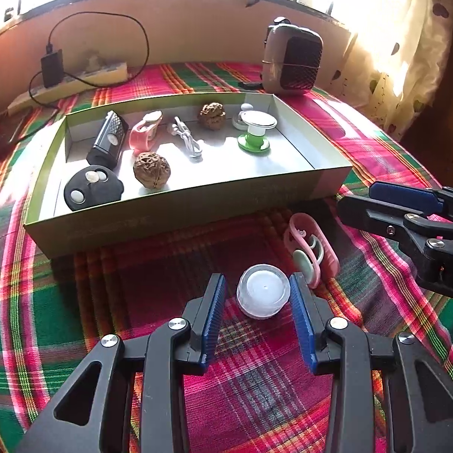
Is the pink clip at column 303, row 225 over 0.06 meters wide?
no
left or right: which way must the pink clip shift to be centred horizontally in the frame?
left
